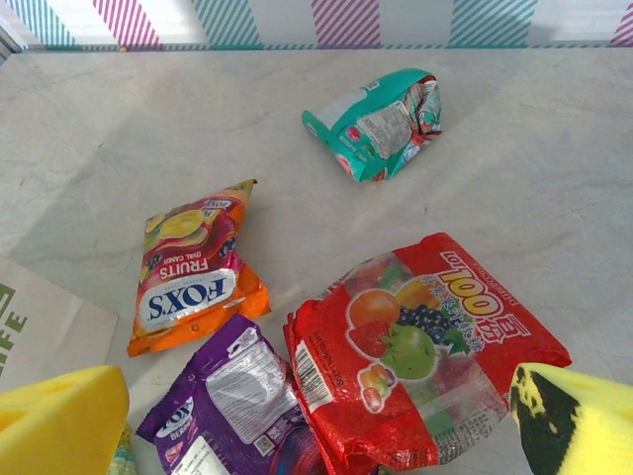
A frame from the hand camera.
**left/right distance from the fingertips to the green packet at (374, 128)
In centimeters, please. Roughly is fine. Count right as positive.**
6

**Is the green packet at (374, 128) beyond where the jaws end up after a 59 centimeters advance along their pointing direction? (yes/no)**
no

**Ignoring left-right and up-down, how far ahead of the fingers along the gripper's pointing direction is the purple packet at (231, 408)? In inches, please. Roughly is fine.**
5

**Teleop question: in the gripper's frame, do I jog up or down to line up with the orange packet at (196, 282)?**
down

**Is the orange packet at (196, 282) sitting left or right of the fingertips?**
left

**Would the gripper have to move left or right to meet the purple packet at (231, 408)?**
left

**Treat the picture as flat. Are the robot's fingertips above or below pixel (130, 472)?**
above

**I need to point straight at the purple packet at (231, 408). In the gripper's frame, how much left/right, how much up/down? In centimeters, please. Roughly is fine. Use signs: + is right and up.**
[-6, -17]

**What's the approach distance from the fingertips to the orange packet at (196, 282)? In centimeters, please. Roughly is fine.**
22

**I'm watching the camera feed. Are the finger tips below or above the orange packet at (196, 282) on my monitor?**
below

